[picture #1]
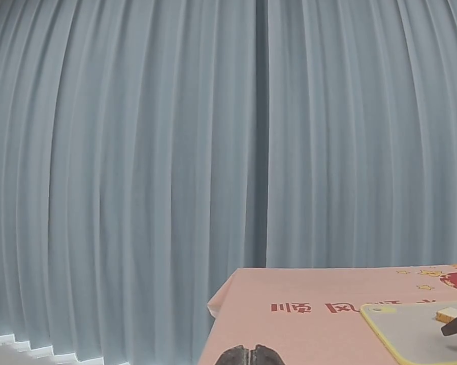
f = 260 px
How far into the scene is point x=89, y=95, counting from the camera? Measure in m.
1.41
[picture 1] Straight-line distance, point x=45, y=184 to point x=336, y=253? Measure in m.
1.64
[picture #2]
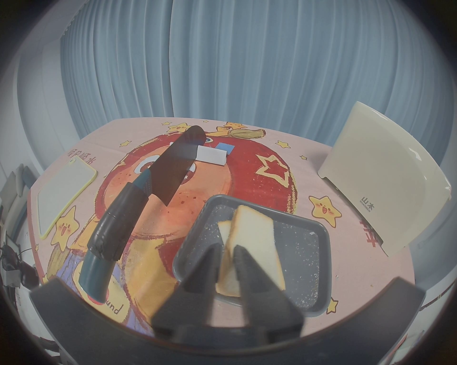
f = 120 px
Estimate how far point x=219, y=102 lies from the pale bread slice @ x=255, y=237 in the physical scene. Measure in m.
0.94
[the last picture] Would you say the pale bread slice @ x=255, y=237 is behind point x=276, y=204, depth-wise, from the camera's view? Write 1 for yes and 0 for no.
0
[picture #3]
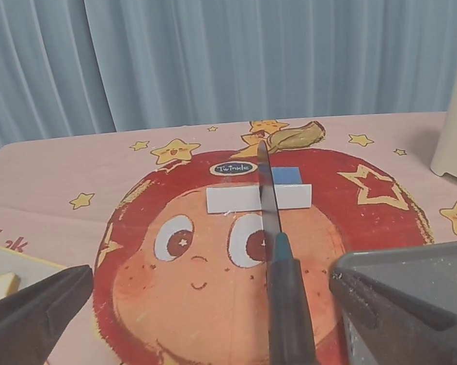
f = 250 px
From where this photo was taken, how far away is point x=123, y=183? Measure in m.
0.35
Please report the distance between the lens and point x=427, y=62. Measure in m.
0.79
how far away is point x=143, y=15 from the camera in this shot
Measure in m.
0.75
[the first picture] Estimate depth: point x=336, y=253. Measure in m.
1.18
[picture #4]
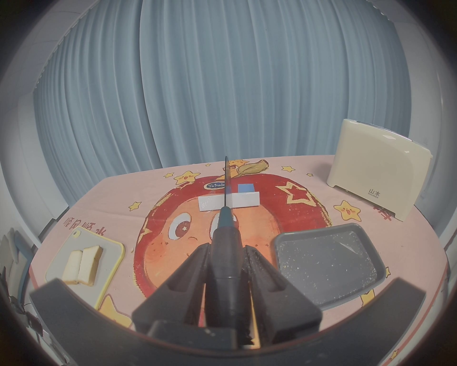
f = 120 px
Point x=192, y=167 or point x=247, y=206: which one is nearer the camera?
point x=247, y=206
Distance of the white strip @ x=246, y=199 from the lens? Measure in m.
0.23
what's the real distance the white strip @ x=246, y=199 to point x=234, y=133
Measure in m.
0.73
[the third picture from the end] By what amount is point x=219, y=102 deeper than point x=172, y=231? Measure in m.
0.67
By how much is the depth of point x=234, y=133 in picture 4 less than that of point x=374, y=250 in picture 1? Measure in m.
0.29
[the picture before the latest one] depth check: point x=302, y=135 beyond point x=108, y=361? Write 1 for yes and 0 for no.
1
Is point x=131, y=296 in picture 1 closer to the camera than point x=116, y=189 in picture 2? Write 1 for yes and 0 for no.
0
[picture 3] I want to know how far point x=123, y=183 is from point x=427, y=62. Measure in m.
1.16
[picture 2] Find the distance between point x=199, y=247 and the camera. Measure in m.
0.12
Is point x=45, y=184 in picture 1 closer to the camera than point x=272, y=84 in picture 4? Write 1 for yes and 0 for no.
0
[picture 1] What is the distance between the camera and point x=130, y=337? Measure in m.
1.23
